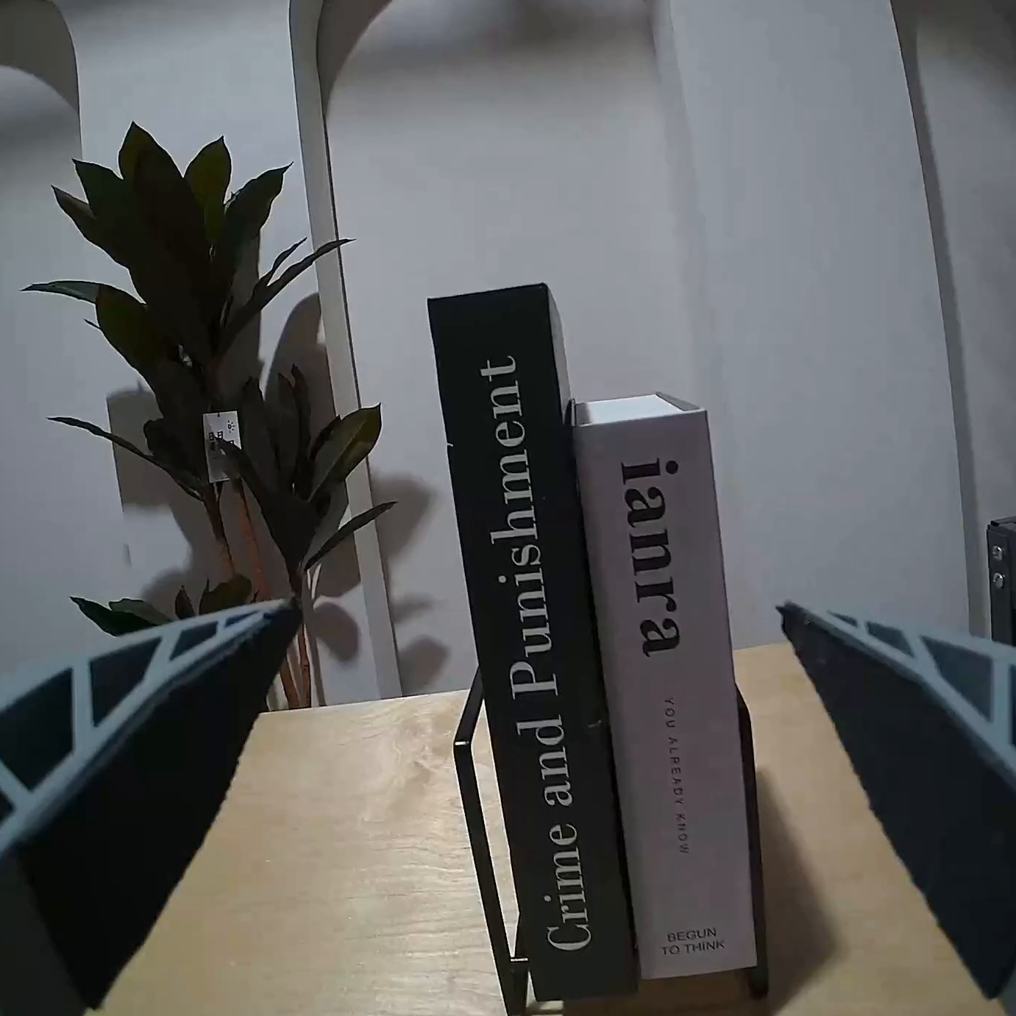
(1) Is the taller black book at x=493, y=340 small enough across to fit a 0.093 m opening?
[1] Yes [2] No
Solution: 1
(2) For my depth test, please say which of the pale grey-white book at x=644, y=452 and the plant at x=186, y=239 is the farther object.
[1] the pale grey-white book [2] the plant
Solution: 2
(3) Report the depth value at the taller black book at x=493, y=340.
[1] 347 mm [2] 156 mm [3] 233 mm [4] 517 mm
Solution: 3
